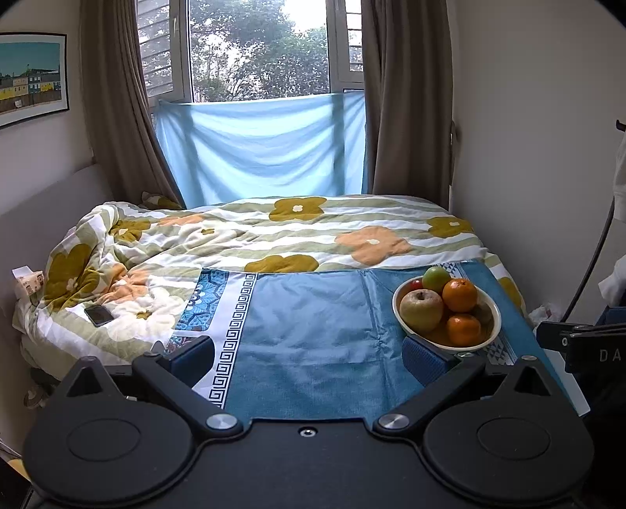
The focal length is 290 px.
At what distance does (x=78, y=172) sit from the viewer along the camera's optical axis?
120.4cm

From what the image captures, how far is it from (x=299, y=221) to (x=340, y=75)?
0.98 meters

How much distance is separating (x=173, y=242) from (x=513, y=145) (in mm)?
1554

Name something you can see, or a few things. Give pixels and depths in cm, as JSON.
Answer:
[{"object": "bowl", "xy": [494, 331], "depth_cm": 40.6}, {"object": "dark phone", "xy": [99, 315], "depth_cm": 80.5}, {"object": "apple", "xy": [421, 310], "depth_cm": 42.4}, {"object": "cloth", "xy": [309, 313], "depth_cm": 52.2}]

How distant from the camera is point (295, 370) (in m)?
0.41

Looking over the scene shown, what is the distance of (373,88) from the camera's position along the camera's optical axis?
1363 mm

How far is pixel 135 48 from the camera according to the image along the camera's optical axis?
112.3 cm

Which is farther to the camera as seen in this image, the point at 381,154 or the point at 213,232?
the point at 381,154

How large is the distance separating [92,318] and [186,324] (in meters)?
0.58

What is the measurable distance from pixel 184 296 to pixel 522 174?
1.38 m

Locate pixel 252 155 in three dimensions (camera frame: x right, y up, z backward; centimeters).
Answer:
(-34.7, 72.0, -168.9)

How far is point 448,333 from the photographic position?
41.4cm

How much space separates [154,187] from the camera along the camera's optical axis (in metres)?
1.69

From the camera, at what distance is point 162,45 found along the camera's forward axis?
126.2 cm

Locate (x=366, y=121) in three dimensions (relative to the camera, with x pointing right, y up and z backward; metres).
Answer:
(0.335, 0.868, -1.513)

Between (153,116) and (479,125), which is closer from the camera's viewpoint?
(479,125)

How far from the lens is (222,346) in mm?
457

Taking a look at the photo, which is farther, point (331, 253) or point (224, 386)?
point (331, 253)
